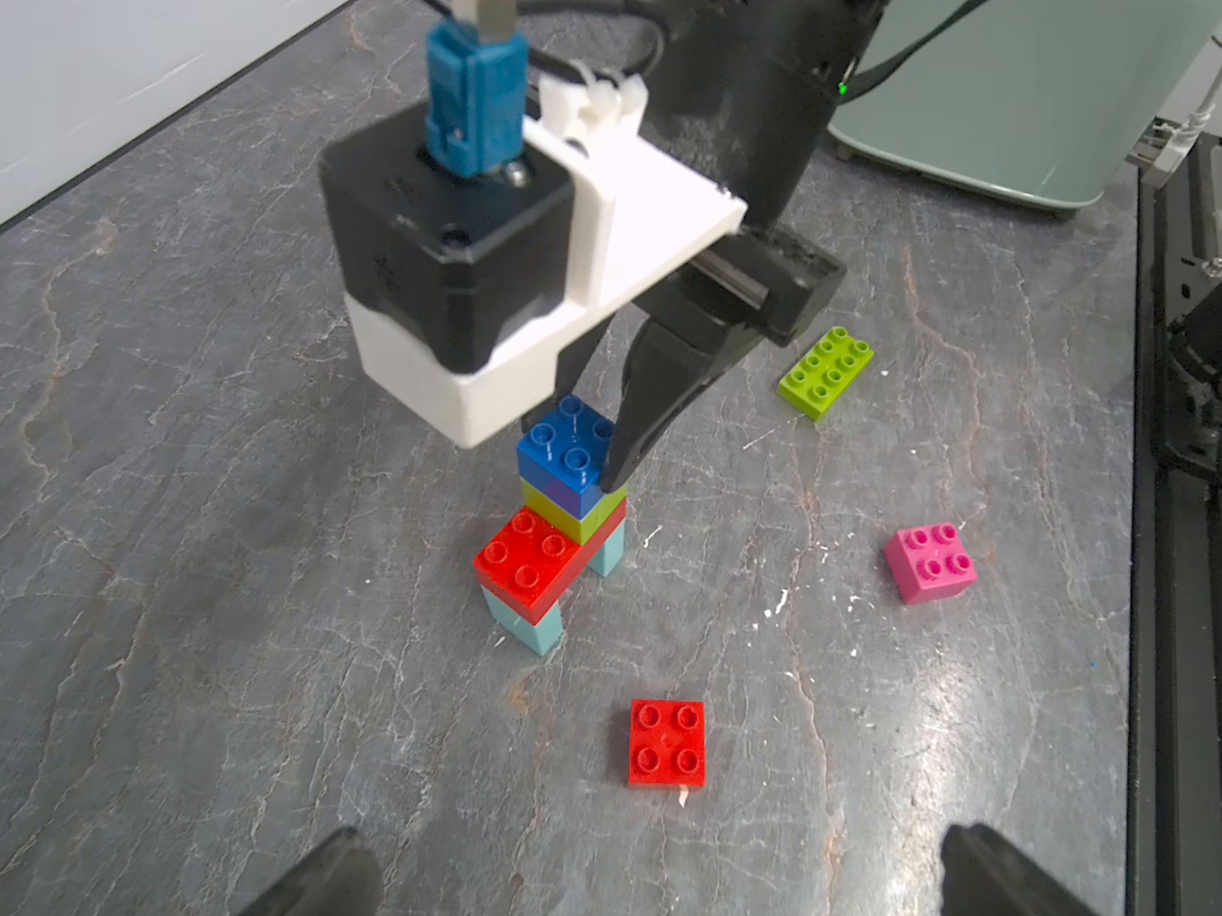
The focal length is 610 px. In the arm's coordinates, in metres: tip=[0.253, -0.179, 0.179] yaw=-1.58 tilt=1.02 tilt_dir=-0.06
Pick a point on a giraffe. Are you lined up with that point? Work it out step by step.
Giraffe: pixel (547, 541)
Where the gripper would land if it went straight down: (623, 884)
Offset right in the picture ≈ -0.036 m
Offset up in the picture ≈ 0.111 m
Picture right, in the arm's axes = (cos(yaw), sin(yaw)) = (cos(-1.58), sin(-1.58)) = (-0.009, -1.000)
Picture up, in the arm's axes = (-sin(yaw), cos(yaw)) = (1.000, -0.009)
Move = offset right × picture right + offset up × picture up = -0.036 × (-0.009, -1.000) + 0.111 × (1.000, -0.009) = (0.111, 0.035) m
Target = tip + move = (0.253, -0.179) + (0.111, 0.035) = (0.364, -0.144) m
Distance to move = √(0.111² + 0.035²) = 0.116 m
Lined up (within 0.02 m)? 0.116 ≥ 0.02, so no
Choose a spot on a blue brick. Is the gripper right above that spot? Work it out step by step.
Blue brick: pixel (565, 445)
Where the gripper would land if it went straight down: (623, 884)
Offset right in the picture ≈ -0.028 m
Offset up in the picture ≈ 0.130 m
Picture right, in the arm's axes = (cos(yaw), sin(yaw)) = (cos(-1.58), sin(-1.58)) = (-0.009, -1.000)
Picture up, in the arm's axes = (-sin(yaw), cos(yaw)) = (1.000, -0.009)
Move = offset right × picture right + offset up × picture up = -0.028 × (-0.009, -1.000) + 0.130 × (1.000, -0.009) = (0.130, 0.027) m
Target = tip + move = (0.253, -0.179) + (0.130, 0.027) = (0.383, -0.152) m
Distance to move = √(0.130² + 0.027²) = 0.133 m
Lined up (within 0.02 m)? 0.133 ≥ 0.02, so no
